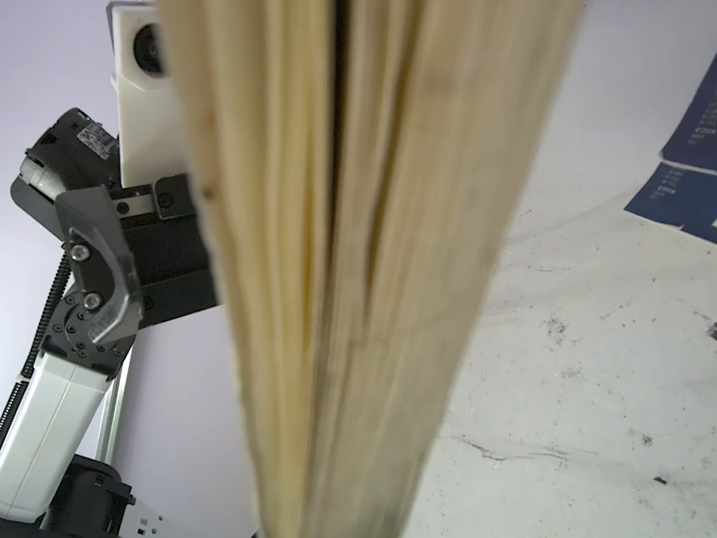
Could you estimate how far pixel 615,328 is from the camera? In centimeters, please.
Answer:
Roughly 30.9 centimeters.
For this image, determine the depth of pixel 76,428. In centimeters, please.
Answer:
Roughly 31.6 centimeters.
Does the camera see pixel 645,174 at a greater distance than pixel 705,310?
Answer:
Yes.
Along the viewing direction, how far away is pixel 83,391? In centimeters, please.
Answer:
Roughly 30.3 centimeters.
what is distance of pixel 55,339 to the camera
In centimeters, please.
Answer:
Roughly 28.3 centimeters.
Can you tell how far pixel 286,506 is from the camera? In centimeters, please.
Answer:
Roughly 6.0 centimeters.
